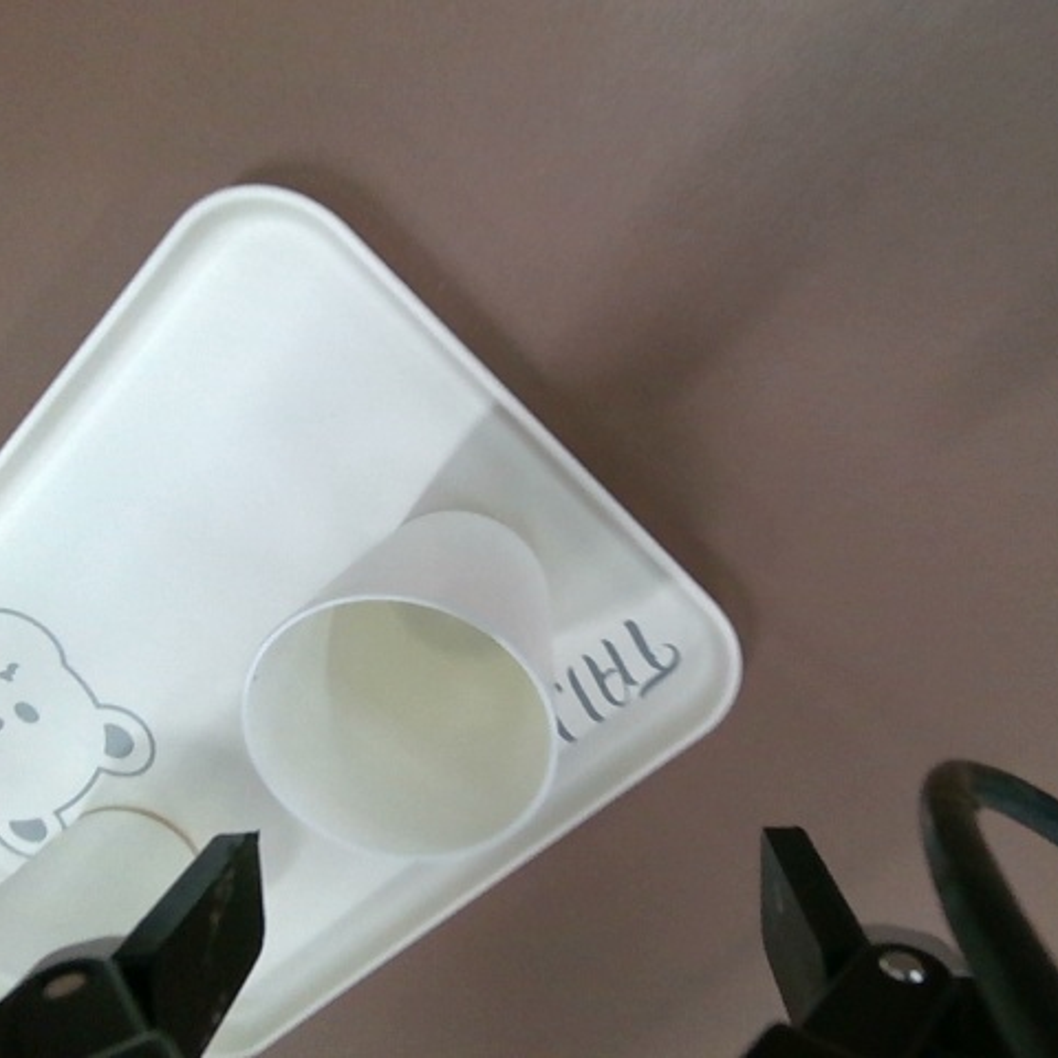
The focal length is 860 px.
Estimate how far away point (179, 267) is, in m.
0.247
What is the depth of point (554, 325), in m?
0.252
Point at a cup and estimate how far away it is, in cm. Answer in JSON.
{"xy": [73, 898], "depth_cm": 27.7}
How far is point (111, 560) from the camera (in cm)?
29.1
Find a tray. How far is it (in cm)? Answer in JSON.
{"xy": [265, 406], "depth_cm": 26.4}
